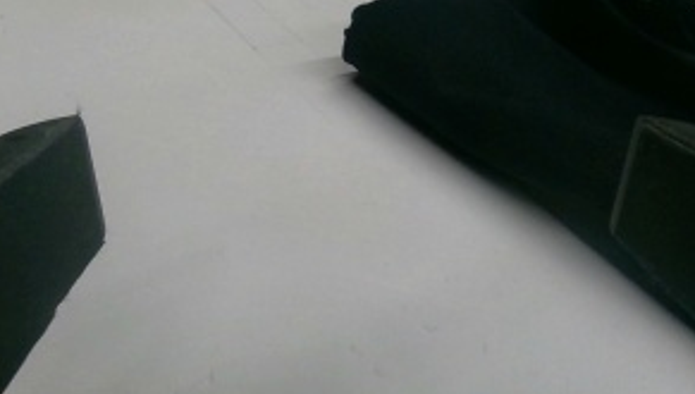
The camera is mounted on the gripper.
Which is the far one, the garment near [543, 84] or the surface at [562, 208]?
That would be the garment near [543, 84].
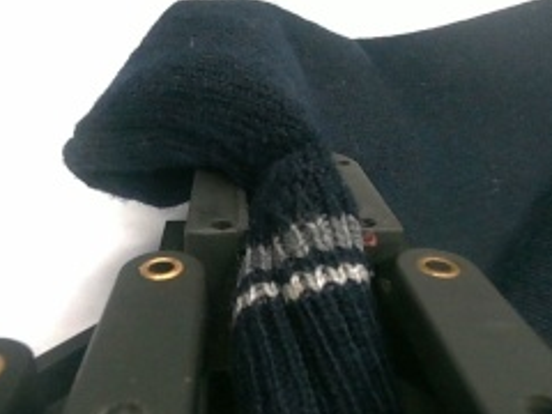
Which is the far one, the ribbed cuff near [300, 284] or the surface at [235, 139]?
That would be the surface at [235, 139].
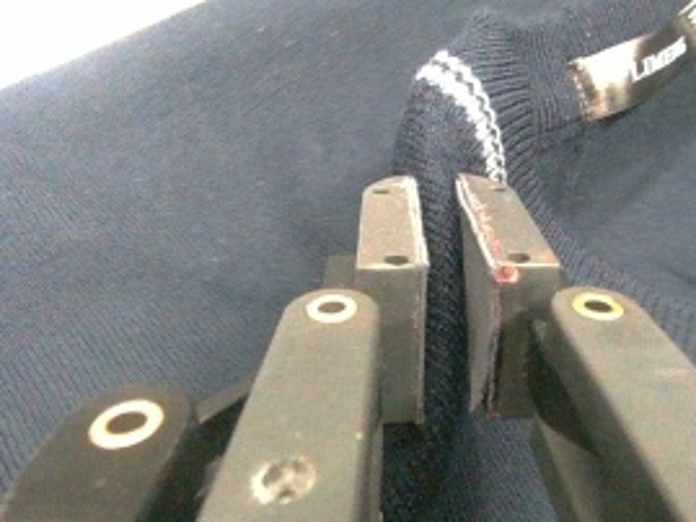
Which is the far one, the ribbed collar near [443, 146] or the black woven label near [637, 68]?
That would be the black woven label.
